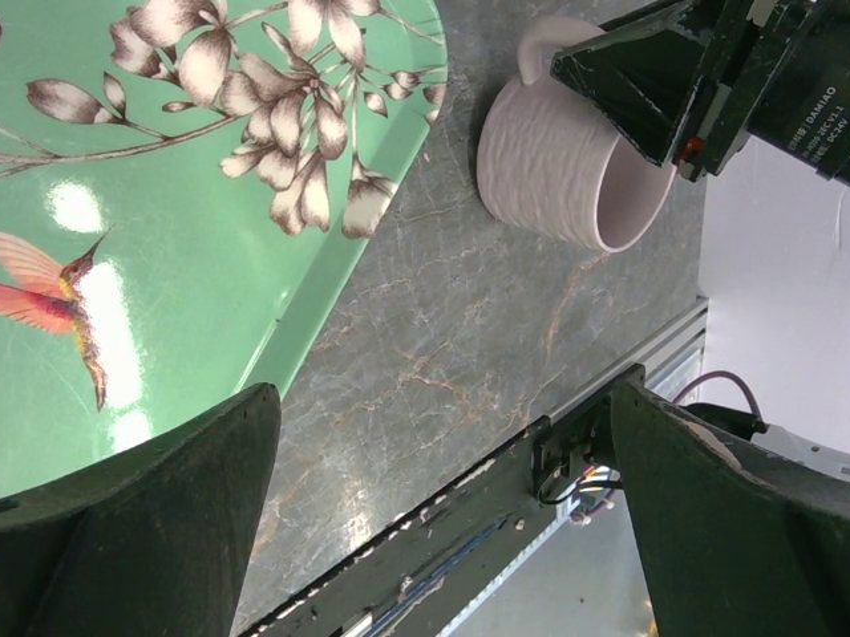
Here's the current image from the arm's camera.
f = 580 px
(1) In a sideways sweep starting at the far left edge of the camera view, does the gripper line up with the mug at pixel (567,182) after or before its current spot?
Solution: after
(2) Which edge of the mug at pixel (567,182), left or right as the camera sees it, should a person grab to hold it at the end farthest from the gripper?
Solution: right
